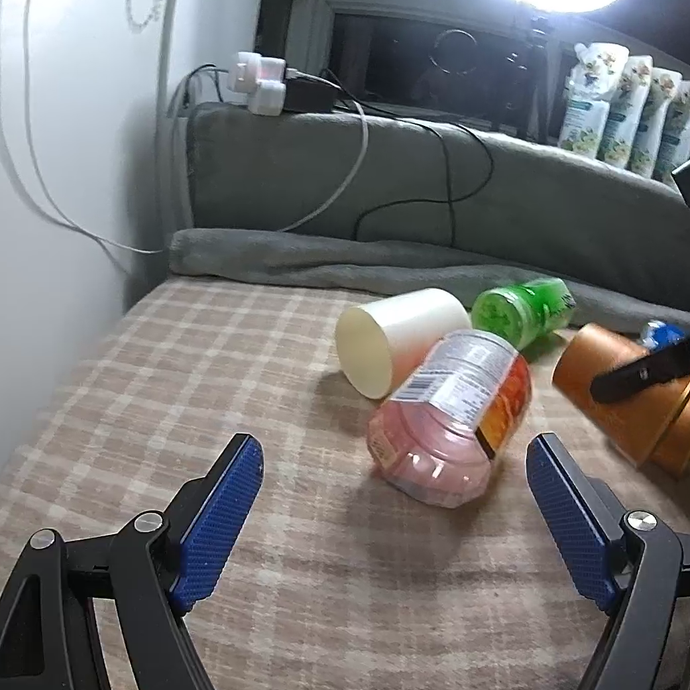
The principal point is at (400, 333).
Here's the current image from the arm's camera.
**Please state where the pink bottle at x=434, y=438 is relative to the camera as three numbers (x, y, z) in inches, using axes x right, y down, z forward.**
(0.8, 2.3, 8.4)

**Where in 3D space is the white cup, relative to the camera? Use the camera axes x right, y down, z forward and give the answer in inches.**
(-0.2, 0.2, 11.3)

